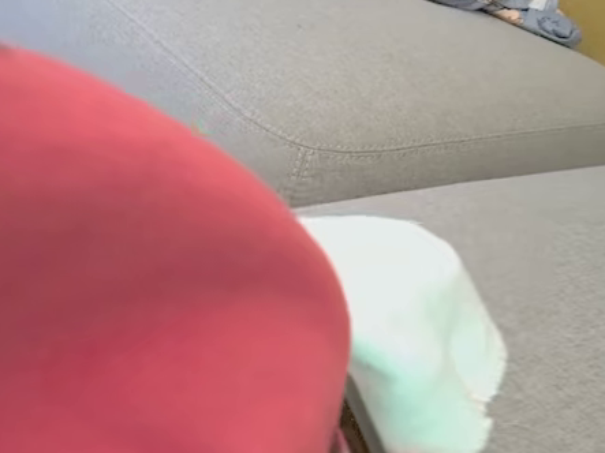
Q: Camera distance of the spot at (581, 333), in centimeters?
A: The spot at (581, 333) sits about 30 centimeters away.
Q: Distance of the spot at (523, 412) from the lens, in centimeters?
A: About 25 centimeters from the camera.
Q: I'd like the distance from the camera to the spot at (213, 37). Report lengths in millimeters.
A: The camera is 664 millimeters from the spot at (213, 37).
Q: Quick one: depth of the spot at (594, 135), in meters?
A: Around 0.69 meters.
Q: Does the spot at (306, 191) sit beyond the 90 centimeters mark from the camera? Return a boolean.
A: False
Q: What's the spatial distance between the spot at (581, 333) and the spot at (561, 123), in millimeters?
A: The distance is about 408 millimeters.
